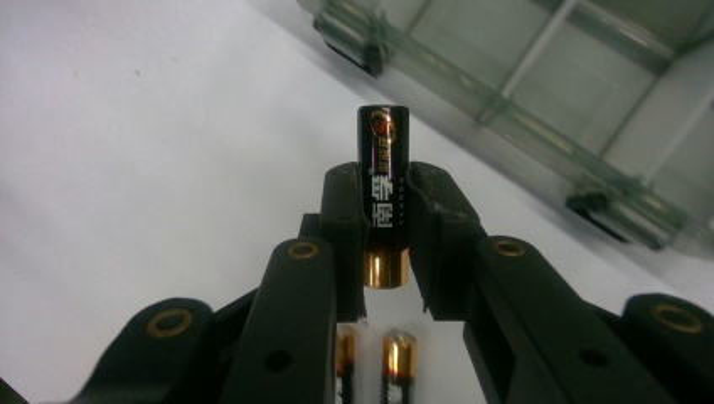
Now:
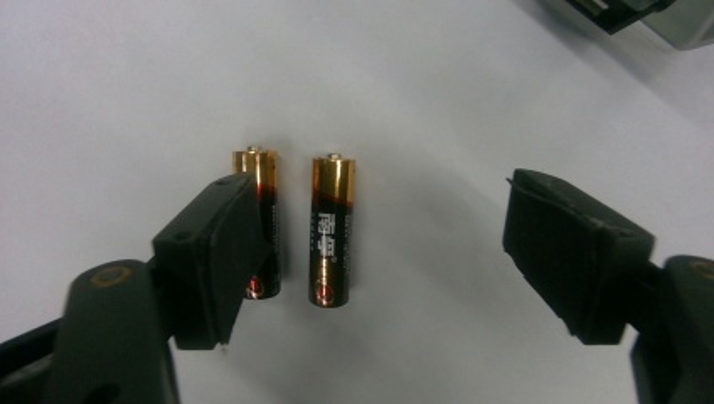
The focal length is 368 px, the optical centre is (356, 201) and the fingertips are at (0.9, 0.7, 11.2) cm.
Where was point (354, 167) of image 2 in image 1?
[416, 347]
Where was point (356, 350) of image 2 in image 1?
out of view
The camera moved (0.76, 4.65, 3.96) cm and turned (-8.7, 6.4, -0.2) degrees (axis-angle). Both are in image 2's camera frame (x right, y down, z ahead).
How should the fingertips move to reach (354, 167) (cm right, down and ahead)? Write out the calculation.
In image 1: (416, 347)
Lens distortion: small
Corrected for the turn = (416, 347) rotated by (8.7, -6.4, 0.2) degrees = (372, 284)
Disparity in y = 284 - 167 = 117 px
Pixels from centre = 284 - 201 = 83 px
Depth = (focal length * move down - pixels from centre * move ahead) / disparity = (368 * 4.65 - 83 * 3.96) / 117 = (1711.2 - 328.68) / 117 = 1382.52 / 117 = 11.8 cm
Right of the camera = (x - centre x) * depth / focal length = (354 - 356) * 11.8 / 368 = -0.1 cm
Down from the camera = (y - centre y) * depth / focal length = (167 - 201) * 11.8 / 368 = -1.1 cm
Offset = (right, down, depth) - fingertips = (-0.1, -1.1, 11.8) - (0.9, 0.7, 11.2) = (-1.0, -1.8, 0.6) cm
Between the fingers? maybe
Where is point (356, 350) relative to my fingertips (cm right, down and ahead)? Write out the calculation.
In image 1: out of view, so can't triangulate
Depth: about 13.7 cm
Right of the camera = (x - centre x) * depth / focal length = (356 - 356) * 13.7 / 368 = 0.0 cm
Down from the camera = (y - centre y) * depth / focal length = (350 - 201) * 13.7 / 368 = 5.5 cm
Offset = (right, down, depth) - fingertips = (0.0, 5.5, 13.7) - (0.9, 0.7, 11.2) = (-0.9, 4.8, 2.5) cm
Between the fingers? no
